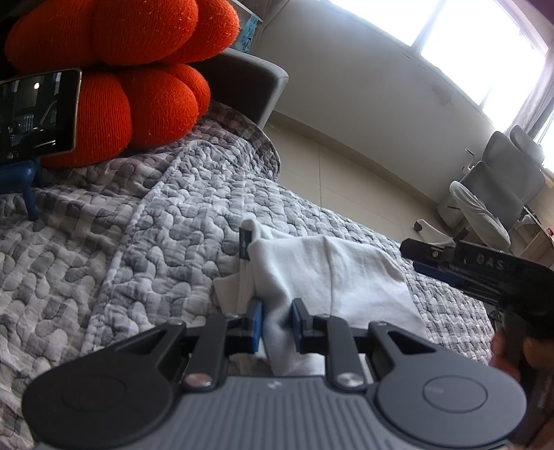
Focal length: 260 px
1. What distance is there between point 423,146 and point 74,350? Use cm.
Around 227.1 cm
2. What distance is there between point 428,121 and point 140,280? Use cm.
Around 218.3 cm
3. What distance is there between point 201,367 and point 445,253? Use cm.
Around 18.4 cm
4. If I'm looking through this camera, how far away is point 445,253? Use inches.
Around 6.5 in
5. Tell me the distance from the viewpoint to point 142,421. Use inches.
Around 1.6 in
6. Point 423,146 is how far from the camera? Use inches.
Around 68.4 in
